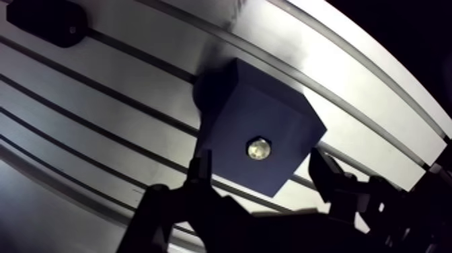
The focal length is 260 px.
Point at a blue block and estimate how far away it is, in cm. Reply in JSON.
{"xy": [235, 114], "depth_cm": 17.2}
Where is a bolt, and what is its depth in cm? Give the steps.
Location: (257, 148)
Edge pixels: (246, 148), (271, 148)
Size in the image = 271 − 246 = 25 px
Physical size ≈ 1.8 cm
Depth = focal length × physical size / size in the image = 260 × 1.8 / 25 = 18.7 cm
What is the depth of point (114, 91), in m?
0.251
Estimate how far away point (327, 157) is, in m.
0.153
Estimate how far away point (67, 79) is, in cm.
24.1
